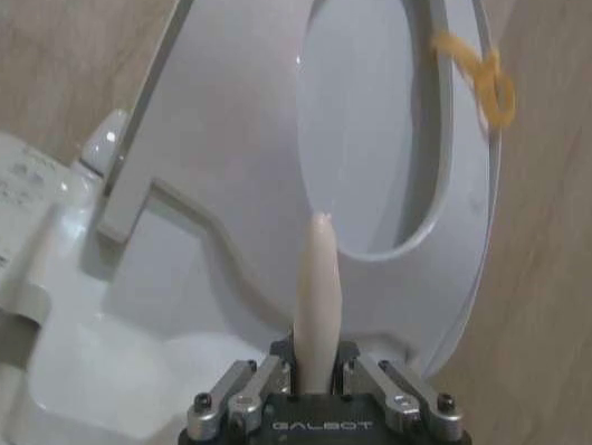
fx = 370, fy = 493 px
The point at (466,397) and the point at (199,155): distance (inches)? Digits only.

24.1

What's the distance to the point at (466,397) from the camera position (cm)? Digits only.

65.7

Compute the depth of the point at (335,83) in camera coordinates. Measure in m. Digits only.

0.407

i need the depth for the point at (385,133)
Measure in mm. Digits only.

448

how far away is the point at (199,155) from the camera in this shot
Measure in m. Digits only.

0.280

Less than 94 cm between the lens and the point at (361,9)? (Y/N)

Y

